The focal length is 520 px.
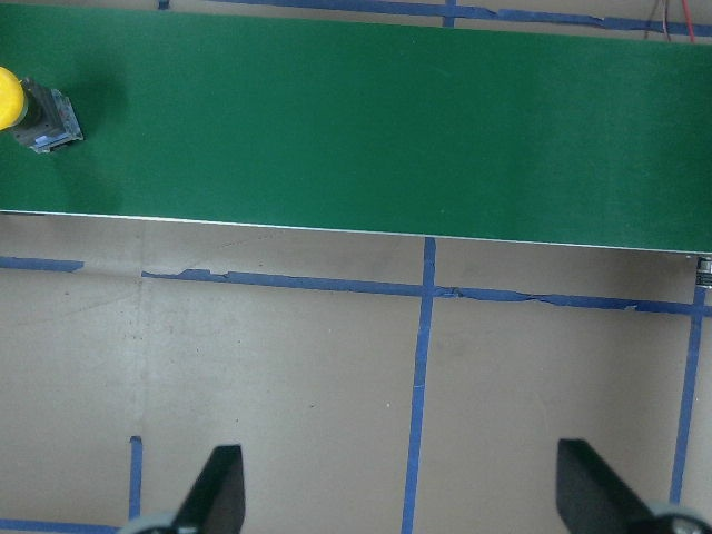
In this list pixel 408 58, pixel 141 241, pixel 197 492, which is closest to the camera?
pixel 197 492

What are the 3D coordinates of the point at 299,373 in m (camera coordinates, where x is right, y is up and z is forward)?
(-0.052, -0.094, 0.458)

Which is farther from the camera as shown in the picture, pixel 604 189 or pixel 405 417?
pixel 405 417

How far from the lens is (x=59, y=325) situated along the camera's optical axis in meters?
0.456

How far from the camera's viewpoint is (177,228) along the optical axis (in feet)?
1.473

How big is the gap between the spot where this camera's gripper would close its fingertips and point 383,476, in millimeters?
332

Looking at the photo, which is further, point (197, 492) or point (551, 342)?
point (551, 342)

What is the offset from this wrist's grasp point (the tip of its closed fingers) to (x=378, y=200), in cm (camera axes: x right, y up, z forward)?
(0.3, 10.6, 21.6)

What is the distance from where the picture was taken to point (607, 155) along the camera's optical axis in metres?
0.373

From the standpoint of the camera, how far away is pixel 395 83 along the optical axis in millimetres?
374

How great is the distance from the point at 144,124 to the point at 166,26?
7.3 centimetres

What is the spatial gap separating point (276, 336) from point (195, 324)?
72 mm

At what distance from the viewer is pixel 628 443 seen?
1.511ft

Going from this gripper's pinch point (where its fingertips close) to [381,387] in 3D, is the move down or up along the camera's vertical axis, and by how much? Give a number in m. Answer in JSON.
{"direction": "down", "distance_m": 0.049}

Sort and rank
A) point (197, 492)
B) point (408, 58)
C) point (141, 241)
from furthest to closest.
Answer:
point (141, 241) → point (408, 58) → point (197, 492)

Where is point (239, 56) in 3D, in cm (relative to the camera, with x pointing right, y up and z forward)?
(-8.6, 15.3, 37.5)

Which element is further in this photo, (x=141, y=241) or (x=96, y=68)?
(x=141, y=241)

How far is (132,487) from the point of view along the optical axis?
1.534ft

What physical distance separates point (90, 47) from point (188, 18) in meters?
0.075

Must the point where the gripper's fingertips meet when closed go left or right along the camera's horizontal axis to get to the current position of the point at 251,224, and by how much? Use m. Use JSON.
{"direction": "left", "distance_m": 0.089}

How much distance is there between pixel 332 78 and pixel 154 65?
0.427ft

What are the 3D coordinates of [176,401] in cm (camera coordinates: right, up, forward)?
(-16.2, -11.9, 46.1)

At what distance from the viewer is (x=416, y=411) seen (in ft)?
1.510

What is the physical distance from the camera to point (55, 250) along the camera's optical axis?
45.1 centimetres

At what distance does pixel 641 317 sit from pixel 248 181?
0.352 metres

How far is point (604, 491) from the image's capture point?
0.381ft

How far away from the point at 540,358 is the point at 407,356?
116 millimetres
